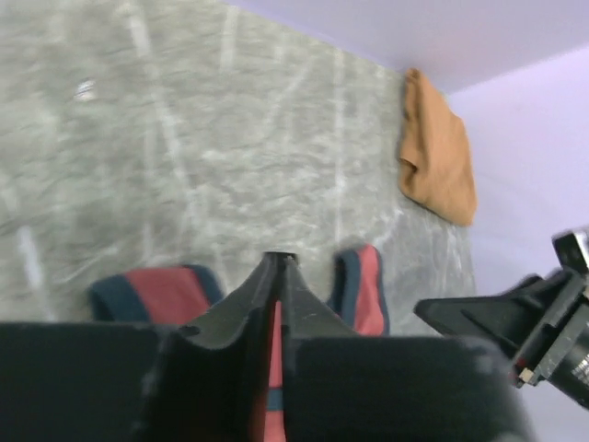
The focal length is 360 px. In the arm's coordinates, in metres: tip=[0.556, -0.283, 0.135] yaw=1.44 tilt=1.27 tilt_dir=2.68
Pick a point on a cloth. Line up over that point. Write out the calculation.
Cloth: at (436, 179)
Where the gripper would land: (175, 278)
Offset right in the image ≈ 0.353 m
Offset up in the image ≈ 0.159 m
Image right, in the arm's axes = (cos(yaw), sin(yaw)) = (cos(1.44), sin(1.44)) = (0.130, 0.991)
Image up, in the arm's axes = (-sin(yaw), cos(yaw)) = (-0.991, 0.130)
Move = offset right × image right + offset up × image up = 0.353 × (0.130, 0.991) + 0.159 × (-0.991, 0.130) = (-0.112, 0.370) m
New position = tip + move = (0.556, -0.283) + (-0.112, 0.370) = (0.444, 0.087) m
Distance to move = √((-0.112)² + 0.370²) = 0.387 m
Lined up before the move (within 0.02 m)? 0.387 ≥ 0.02, so no
